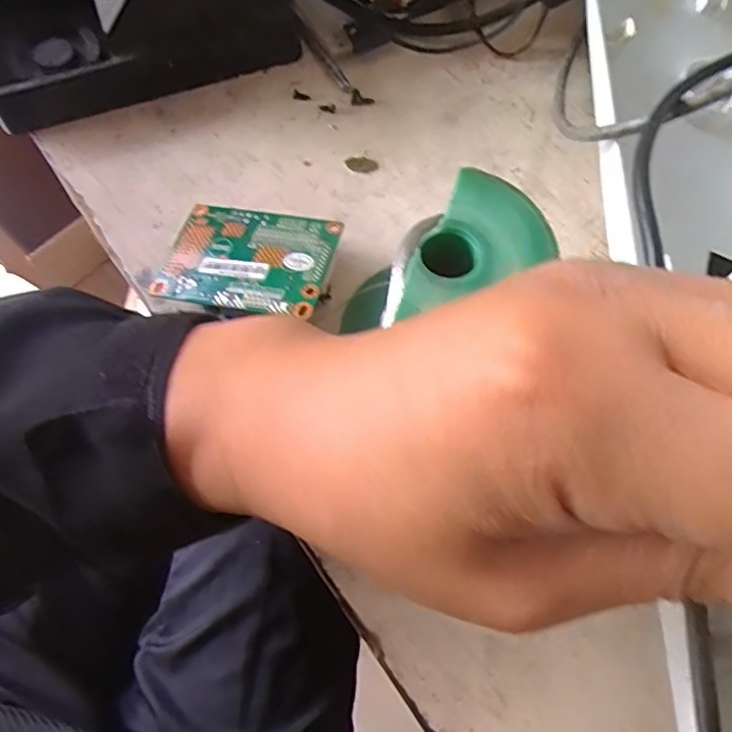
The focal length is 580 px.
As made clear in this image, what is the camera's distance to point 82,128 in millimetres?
279

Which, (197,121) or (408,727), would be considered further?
(408,727)

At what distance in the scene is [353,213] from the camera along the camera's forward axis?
10.55 inches

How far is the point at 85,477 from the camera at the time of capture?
0.462ft

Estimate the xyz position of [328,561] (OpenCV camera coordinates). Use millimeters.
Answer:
(-14, 71, 212)

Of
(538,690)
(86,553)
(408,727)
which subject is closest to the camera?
(86,553)

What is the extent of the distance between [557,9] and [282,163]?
161mm

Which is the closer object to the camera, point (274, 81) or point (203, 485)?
point (203, 485)

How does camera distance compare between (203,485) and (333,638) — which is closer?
(203,485)

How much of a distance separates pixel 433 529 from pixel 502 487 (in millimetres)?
16

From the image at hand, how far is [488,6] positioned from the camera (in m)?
0.303

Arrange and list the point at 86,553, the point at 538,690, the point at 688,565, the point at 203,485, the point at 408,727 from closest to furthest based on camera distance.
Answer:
1. the point at 688,565
2. the point at 203,485
3. the point at 86,553
4. the point at 538,690
5. the point at 408,727

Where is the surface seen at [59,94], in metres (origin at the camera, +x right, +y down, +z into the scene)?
(-0.143, -0.127, 0.271)

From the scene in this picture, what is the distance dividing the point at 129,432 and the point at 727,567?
12.1 cm

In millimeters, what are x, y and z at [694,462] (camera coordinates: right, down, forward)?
(46, 13, 81)

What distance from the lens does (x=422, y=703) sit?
19.8cm

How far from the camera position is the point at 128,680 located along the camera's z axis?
1.441ft

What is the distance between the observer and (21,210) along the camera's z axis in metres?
0.887

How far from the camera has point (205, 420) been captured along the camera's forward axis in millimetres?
135

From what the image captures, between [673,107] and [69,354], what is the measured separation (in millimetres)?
199

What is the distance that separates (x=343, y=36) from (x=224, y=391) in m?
0.231

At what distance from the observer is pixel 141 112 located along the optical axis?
280 millimetres

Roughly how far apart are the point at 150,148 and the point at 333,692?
13.50 inches
